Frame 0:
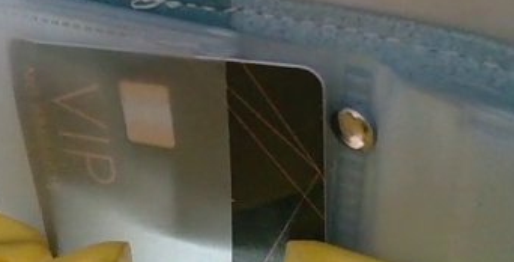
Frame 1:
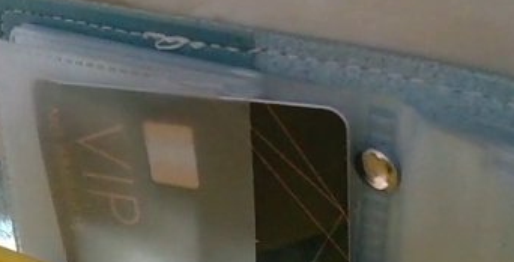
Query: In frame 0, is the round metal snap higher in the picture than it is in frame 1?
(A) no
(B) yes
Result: (B) yes
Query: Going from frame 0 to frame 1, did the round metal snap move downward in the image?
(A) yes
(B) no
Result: (A) yes
